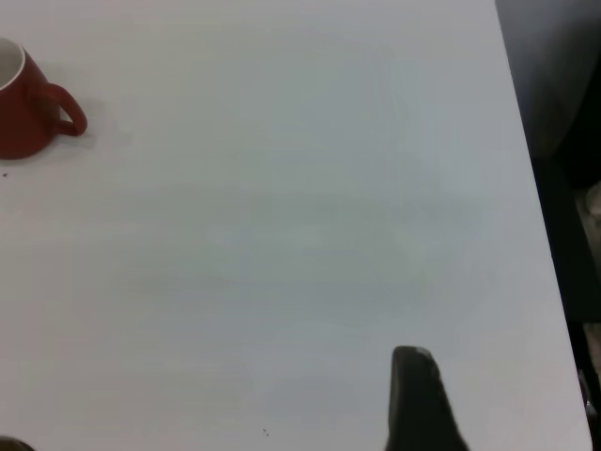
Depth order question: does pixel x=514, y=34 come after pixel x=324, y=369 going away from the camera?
Yes
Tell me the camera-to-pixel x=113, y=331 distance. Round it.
0.49 meters
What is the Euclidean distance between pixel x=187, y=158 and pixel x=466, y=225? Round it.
0.28 meters
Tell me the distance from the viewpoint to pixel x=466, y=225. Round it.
0.54 meters
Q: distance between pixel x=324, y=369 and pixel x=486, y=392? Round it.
0.13 meters
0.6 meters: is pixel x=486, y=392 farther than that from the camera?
No
